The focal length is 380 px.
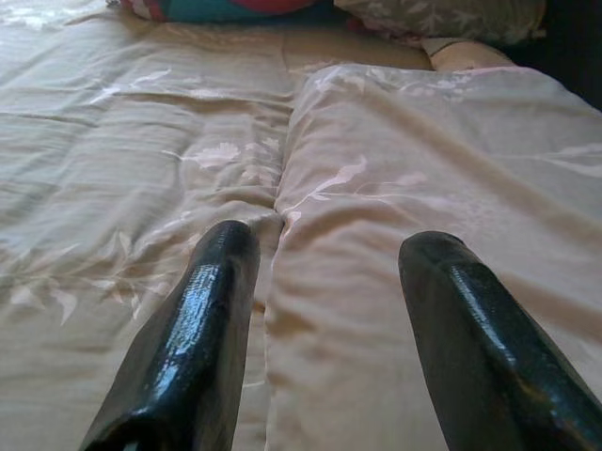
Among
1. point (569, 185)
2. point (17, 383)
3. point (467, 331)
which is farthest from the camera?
point (569, 185)

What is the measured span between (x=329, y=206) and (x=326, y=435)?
6.78 inches

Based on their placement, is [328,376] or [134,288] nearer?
[328,376]

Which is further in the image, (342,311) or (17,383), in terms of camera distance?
(17,383)

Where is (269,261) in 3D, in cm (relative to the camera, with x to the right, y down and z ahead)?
(-3.7, 3.9, 38.8)

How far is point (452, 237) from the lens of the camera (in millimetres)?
98

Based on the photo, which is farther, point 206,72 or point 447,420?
point 206,72

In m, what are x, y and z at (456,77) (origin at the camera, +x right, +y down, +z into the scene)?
(0.204, -0.198, 0.507)

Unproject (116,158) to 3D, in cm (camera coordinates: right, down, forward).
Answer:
(-24.2, -8.4, 48.0)

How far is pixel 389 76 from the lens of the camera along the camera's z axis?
49.3 centimetres

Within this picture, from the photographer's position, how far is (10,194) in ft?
1.353

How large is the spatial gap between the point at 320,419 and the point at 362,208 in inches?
6.45

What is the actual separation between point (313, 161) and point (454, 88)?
23.0 centimetres

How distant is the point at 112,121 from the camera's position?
21.04 inches

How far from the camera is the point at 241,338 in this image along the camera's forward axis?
7.8 centimetres

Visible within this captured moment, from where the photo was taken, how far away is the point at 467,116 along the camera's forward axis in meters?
0.422

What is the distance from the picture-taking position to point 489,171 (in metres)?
0.350

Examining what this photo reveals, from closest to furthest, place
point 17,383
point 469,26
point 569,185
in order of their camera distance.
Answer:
1. point 17,383
2. point 569,185
3. point 469,26

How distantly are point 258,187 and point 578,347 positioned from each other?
35.1 cm

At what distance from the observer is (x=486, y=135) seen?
39.8 cm

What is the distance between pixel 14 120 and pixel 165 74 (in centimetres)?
23.5

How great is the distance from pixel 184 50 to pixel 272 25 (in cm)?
21.3

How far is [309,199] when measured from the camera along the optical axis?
1.081ft
